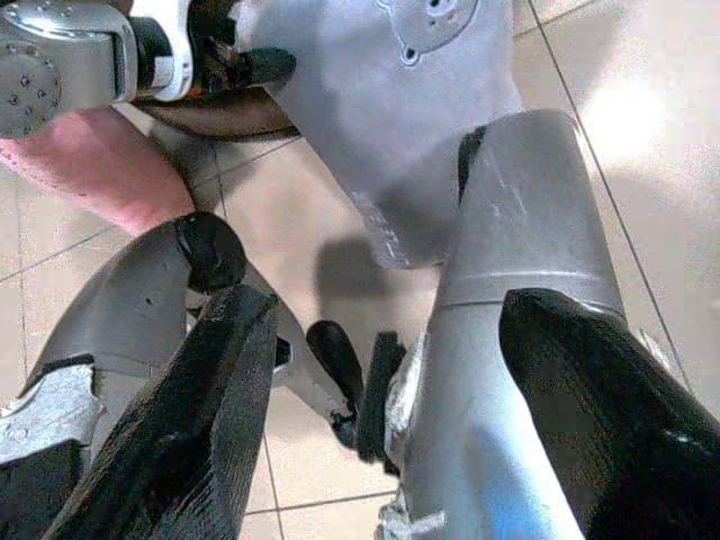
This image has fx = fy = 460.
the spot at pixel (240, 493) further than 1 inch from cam yes
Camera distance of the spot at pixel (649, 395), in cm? 6.2 centimetres
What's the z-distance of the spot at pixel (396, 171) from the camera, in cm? 46.9 centimetres
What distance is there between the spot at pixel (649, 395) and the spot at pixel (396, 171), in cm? 42.4 centimetres
